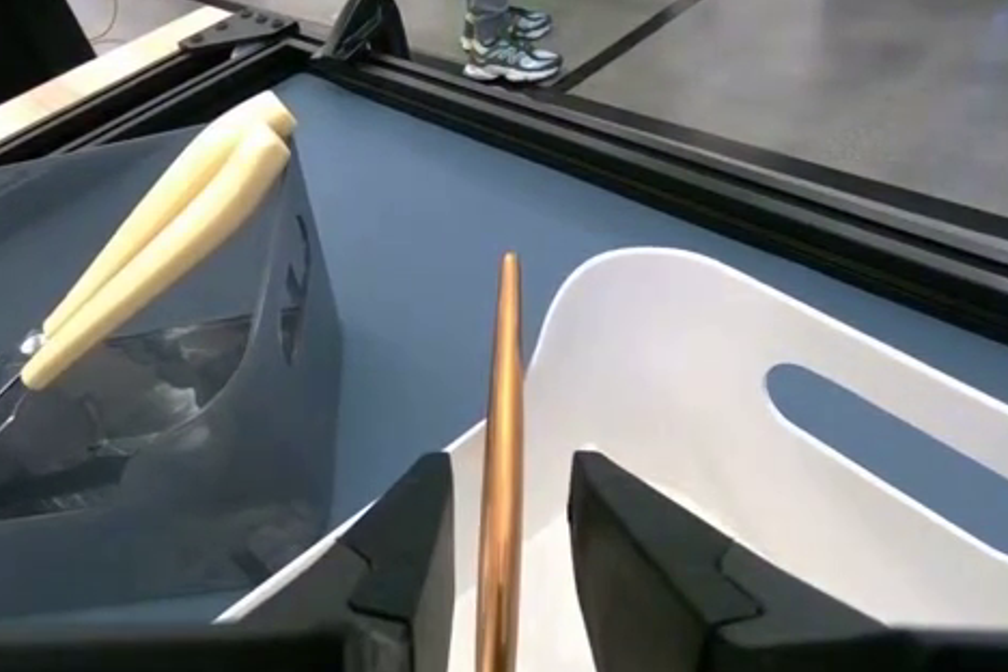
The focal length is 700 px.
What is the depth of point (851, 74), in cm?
179.7
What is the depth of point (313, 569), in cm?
7.0
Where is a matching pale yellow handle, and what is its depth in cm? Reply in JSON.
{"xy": [227, 199], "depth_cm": 20.6}
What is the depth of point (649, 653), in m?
0.074
